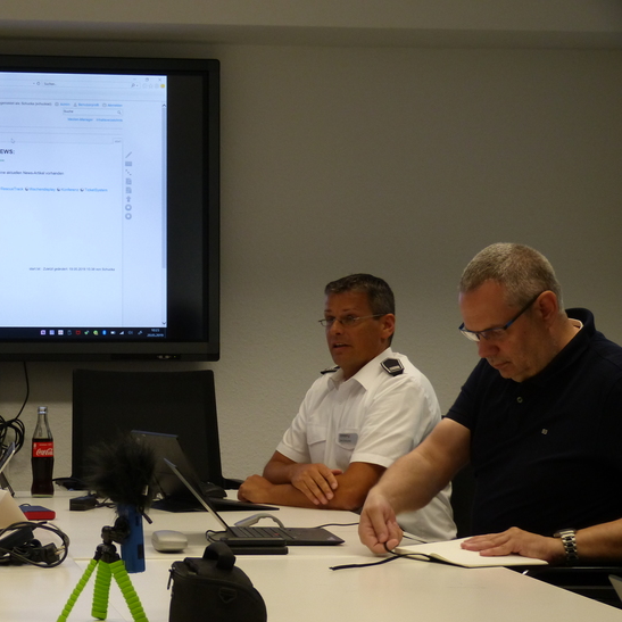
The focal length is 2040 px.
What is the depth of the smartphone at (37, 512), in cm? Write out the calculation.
Opposite edges: (19, 508), (55, 513)
Actual span across the line of sight ≈ 8.5 cm
Span in pixels = √((55 - 19)² + (513 - 508)²) = 36 px
Depth = focal length · actual span / span in pixels = 2040 · 8.5 / 36 = 481.7 cm
